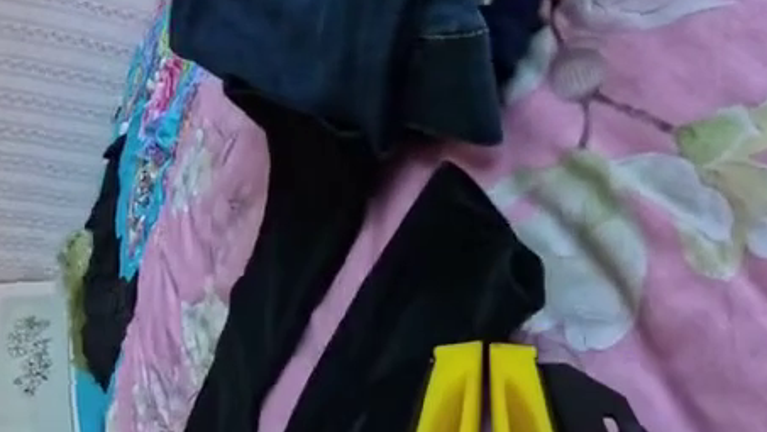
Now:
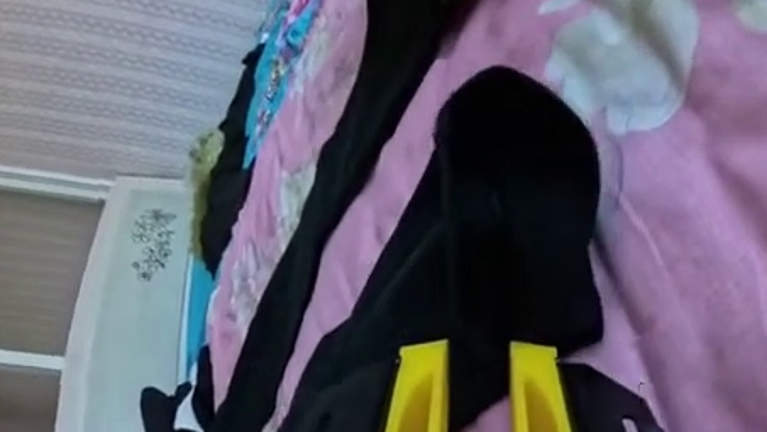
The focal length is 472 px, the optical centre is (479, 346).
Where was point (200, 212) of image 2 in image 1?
[78, 321]
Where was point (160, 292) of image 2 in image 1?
[46, 407]
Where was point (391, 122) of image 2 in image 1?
[321, 288]
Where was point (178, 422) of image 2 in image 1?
out of view
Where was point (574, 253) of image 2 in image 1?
moved
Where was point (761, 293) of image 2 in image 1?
out of view
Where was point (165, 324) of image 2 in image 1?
out of view
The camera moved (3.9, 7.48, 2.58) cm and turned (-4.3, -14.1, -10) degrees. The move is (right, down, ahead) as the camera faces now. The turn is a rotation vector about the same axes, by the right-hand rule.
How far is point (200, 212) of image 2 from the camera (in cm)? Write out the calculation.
In image 1: (78, 321)
Lens distortion: too large to triangulate
Depth by eye ≈ 126.7 cm
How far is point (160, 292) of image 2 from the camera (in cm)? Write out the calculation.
In image 1: (46, 407)
Lens distortion: too large to triangulate
Depth by eye ≈ 157.1 cm
